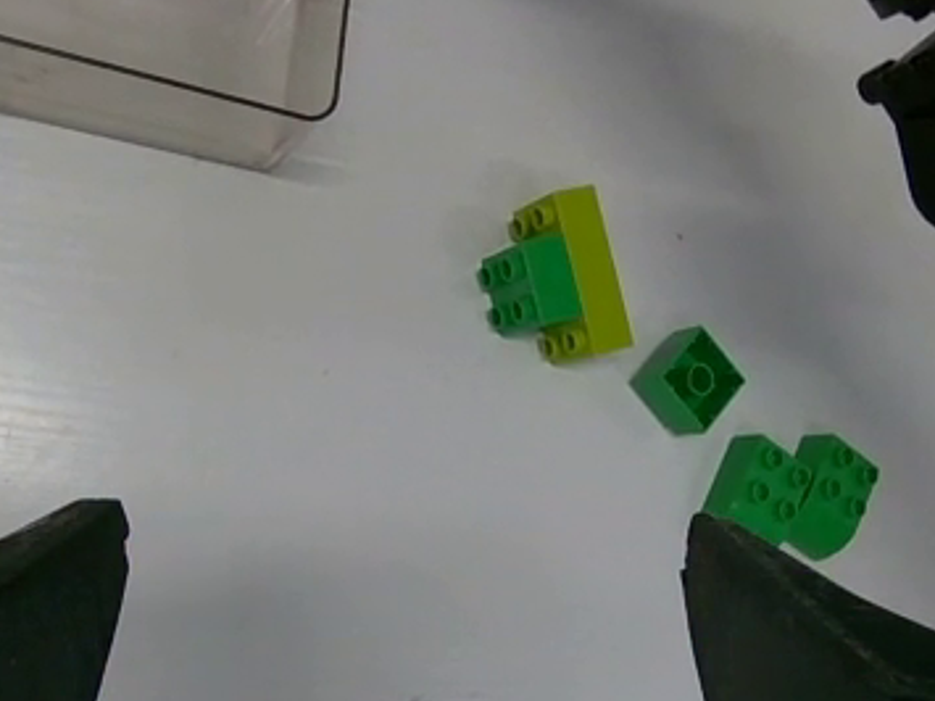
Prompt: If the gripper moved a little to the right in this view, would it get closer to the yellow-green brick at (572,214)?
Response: yes

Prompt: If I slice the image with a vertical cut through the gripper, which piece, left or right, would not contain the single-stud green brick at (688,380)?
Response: left

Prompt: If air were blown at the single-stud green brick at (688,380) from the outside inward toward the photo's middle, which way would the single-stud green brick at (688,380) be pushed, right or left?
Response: left

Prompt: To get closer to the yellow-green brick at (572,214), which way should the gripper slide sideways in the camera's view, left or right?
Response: right

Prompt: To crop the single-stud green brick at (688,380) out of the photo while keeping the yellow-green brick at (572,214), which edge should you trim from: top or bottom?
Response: bottom

